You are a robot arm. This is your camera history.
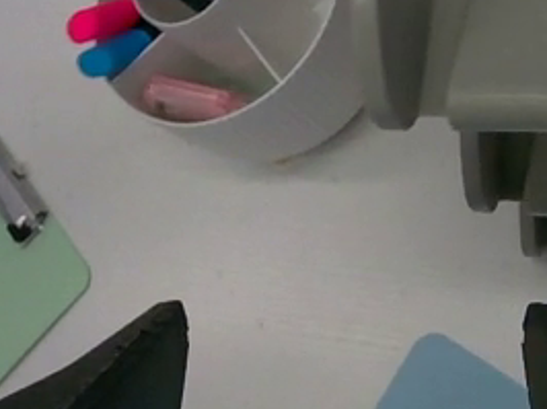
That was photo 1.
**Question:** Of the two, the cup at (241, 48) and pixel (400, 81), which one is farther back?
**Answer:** The cup at (241, 48), it's more distant.

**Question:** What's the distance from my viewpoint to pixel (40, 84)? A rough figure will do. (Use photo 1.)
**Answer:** It's 599 mm away.

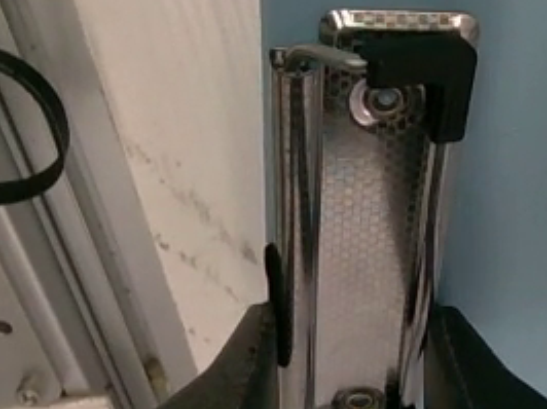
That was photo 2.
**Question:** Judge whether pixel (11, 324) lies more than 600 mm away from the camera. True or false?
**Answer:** False

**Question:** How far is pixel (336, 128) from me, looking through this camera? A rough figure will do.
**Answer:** Maybe 117 mm.

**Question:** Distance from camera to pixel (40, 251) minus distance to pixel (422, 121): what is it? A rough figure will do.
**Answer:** 160 mm farther.

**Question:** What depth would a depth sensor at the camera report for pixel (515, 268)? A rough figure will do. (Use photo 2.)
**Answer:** Around 136 mm.

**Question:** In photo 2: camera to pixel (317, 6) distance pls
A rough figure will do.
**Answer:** Pixel (317, 6) sits about 110 mm away.

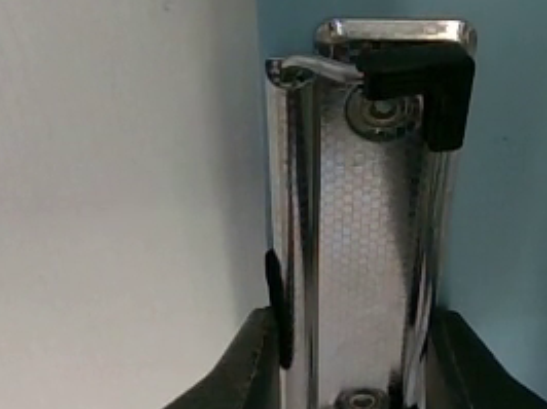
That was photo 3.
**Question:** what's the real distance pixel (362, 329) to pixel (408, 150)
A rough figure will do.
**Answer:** Just about 39 mm.

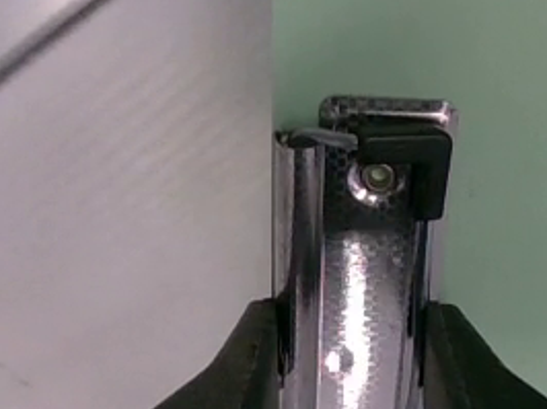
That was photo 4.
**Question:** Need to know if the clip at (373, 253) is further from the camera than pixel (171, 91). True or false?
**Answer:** False

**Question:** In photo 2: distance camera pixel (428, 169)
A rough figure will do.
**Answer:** It's roughly 119 mm from the lens.

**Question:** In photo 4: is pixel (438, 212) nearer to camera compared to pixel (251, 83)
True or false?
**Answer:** True

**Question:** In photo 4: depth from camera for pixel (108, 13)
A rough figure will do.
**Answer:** I'd say 210 mm.

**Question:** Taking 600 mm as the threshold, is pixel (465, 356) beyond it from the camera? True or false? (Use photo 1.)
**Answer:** False

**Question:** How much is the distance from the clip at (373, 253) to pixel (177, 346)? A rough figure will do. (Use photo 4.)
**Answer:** Around 128 mm, point to point.

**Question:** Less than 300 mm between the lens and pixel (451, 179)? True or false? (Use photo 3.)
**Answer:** True

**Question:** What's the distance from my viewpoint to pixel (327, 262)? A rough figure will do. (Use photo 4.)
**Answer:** 139 mm.

